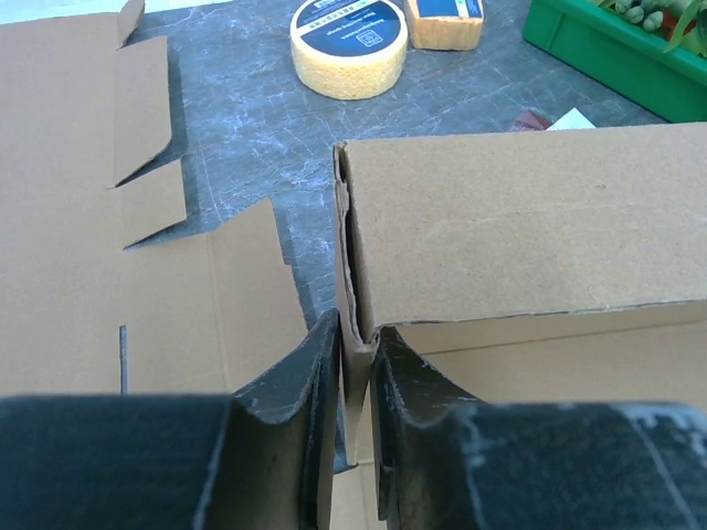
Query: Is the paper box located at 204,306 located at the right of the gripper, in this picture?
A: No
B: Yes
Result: A
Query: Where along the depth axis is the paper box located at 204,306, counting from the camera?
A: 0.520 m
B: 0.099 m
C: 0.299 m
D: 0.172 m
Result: C
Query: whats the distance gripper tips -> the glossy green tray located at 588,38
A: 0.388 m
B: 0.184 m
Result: A
